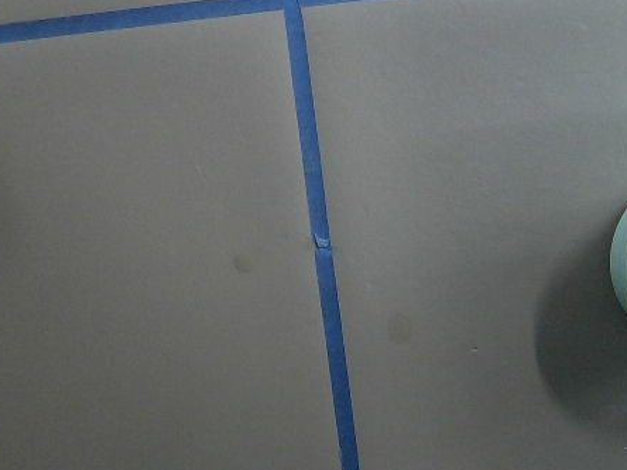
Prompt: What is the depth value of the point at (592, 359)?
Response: 36.7 centimeters.

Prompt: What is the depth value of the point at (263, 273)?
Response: 35.9 centimeters.

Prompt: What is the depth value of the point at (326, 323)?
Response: 36.1 centimeters.

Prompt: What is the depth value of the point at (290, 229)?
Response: 35.8 centimeters.

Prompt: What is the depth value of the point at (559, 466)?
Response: 36.9 centimeters.

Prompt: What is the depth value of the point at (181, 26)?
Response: 35.0 centimeters.

